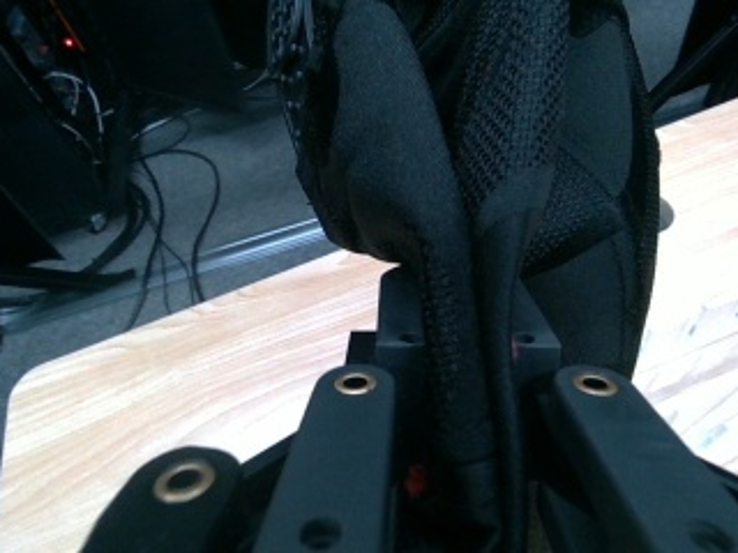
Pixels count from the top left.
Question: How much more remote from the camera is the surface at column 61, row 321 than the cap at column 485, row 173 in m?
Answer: 1.212

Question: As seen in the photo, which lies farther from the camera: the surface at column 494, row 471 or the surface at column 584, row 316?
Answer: surface at column 584, row 316

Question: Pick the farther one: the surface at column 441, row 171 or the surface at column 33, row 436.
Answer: surface at column 33, row 436

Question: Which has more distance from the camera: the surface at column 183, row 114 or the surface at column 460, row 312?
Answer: surface at column 183, row 114

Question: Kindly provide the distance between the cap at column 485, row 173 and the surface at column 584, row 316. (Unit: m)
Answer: 0.049

